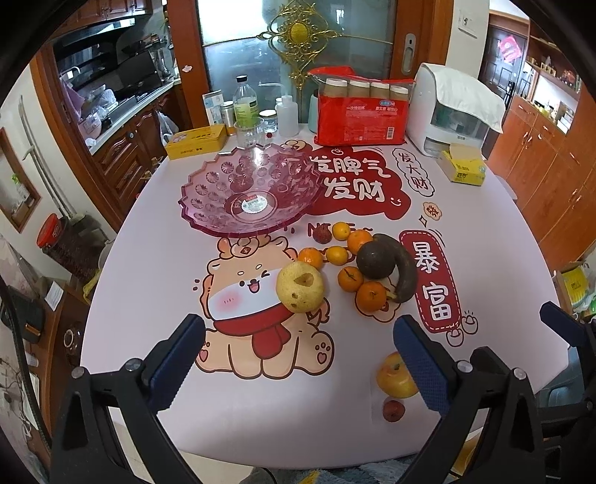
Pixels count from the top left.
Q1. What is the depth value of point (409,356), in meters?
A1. About 0.088 m from the camera.

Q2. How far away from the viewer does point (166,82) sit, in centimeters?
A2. It's 144.3 cm away.

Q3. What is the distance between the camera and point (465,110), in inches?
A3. I'd say 15.7 in.

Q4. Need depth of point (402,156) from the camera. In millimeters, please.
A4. Around 575 mm.

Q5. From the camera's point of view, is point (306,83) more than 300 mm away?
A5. yes

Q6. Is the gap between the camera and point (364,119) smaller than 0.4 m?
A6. no

